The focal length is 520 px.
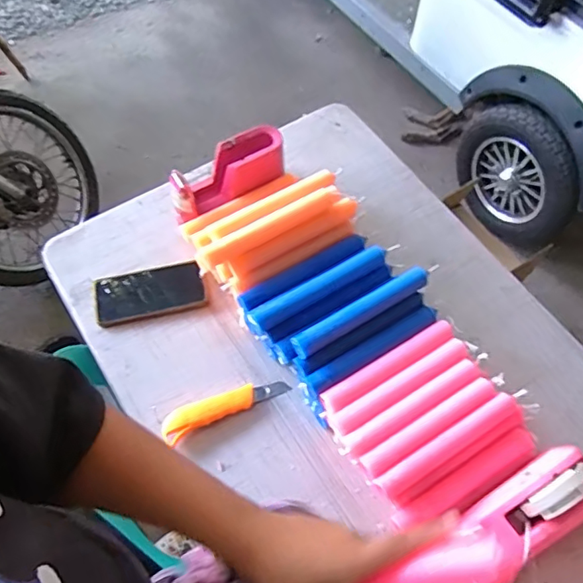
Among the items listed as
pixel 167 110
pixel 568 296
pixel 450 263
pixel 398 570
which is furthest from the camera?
pixel 167 110

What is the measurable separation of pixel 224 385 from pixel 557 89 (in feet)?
3.890

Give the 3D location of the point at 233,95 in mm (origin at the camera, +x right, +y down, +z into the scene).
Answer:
(-215, -718, 1972)

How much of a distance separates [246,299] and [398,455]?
0.272m

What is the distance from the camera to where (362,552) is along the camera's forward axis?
0.350 m

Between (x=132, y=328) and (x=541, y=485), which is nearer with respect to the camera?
(x=541, y=485)

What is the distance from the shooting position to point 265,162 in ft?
2.581

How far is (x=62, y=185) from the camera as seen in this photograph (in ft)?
5.159

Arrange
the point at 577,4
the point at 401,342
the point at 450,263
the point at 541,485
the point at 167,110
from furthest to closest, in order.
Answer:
the point at 167,110
the point at 577,4
the point at 450,263
the point at 401,342
the point at 541,485

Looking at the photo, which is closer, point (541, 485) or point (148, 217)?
point (541, 485)

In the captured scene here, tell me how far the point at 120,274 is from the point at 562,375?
643mm

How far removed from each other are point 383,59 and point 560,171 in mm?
888

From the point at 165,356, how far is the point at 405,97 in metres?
1.587

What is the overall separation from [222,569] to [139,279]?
1.507 feet

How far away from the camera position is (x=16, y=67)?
192.6cm

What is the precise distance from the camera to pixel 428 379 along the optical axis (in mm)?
635

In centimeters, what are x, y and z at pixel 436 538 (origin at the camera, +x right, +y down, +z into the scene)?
(10.0, 17.0, 34.7)

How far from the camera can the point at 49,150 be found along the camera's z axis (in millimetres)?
1536

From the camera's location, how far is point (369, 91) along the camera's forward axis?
6.466 feet

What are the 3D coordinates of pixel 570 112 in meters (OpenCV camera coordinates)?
(0.689, -0.438, 1.340)

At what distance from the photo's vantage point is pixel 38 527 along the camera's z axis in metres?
0.269

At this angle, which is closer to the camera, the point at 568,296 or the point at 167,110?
the point at 568,296

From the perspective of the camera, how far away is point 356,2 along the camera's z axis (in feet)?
6.275
